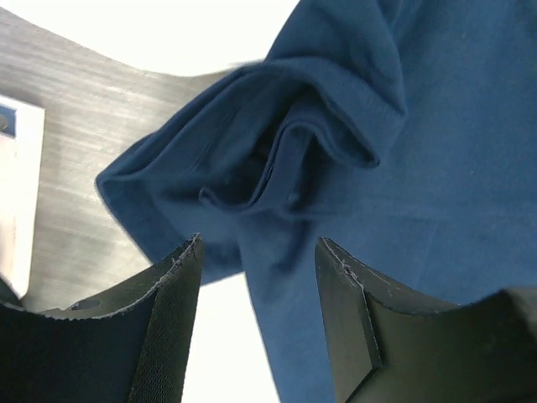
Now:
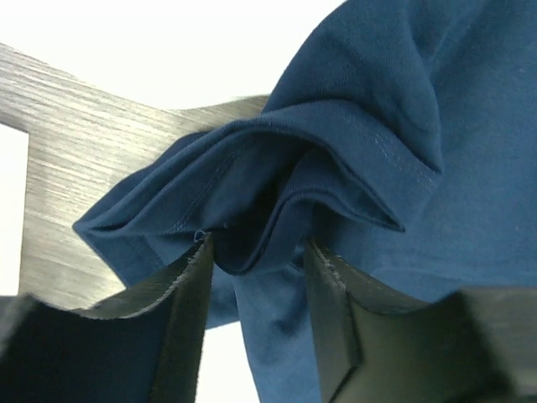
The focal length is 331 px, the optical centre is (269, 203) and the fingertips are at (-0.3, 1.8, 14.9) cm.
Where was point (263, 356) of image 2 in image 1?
[265, 295]
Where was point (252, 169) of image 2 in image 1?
[254, 116]
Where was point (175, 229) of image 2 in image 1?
[188, 172]
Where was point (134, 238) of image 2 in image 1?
[145, 199]
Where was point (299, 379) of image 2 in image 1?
[298, 314]
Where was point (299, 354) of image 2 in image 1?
[297, 290]
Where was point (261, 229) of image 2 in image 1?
[261, 168]
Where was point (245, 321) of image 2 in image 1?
[248, 265]
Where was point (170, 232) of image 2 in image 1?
[184, 175]
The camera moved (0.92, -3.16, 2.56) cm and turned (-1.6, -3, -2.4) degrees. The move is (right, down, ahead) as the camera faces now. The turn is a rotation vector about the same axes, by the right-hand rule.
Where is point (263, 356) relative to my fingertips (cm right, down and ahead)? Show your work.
In image 1: (265, 295)
Lens distortion: small
Corrected for the turn = (265, 295) rotated by (1.6, 3, 2.4) degrees = (279, 285)
Parallax in y = 285 − 356 = -71 px
Pixels from centre = 285 − 203 = 82 px
Depth = (focal length × move down − pixels from centre × move ahead) / parallax = (331 × (-3.16) − 82 × 2.56) / (-71) = (-1045.96 − 209.92) / (-71) = -1255.88 / (-71) = 17.7 cm
Right of the camera = (x − centre x) × depth / focal length = (263 − 269) × 17.7 / 331 = -0.3 cm
Down from the camera = (y − centre y) × depth / focal length = (356 − 203) × 17.7 / 331 = 8.2 cm
From the fingertips = (right, down, depth) − fingertips = (-0.3, 8.2, 17.7) − (-0.3, 1.8, 14.9) = (0.0, 6.4, 2.8) cm
Between the fingers? no
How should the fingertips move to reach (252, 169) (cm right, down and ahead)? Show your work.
In image 1: (254, 116)
Lens distortion: small
Corrected for the turn = (254, 116) rotated by (1.6, 3, 2.4) degrees = (275, 106)
Parallax in y = 106 − 169 = -63 px
Pixels from centre = 106 − 203 = -97 px
Depth = (focal length × move down − pixels from centre × move ahead) / parallax = (331 × (-3.16) − (-97) × 2.56) / (-63) = (-1045.96 − (-248.32)) / (-63) = -797.64 / (-63) = 12.7 cm
Right of the camera = (x − centre x) × depth / focal length = (252 − 269) × 12.7 / 331 = -0.7 cm
Down from the camera = (y − centre y) × depth / focal length = (169 − 203) × 12.7 / 331 = -1.3 cm
From the fingertips = (right, down, depth) − fingertips = (-0.7, -1.3, 12.7) − (-0.3, 1.8, 14.9) = (-0.4, -3.1, -2.2) cm
Between the fingers? no
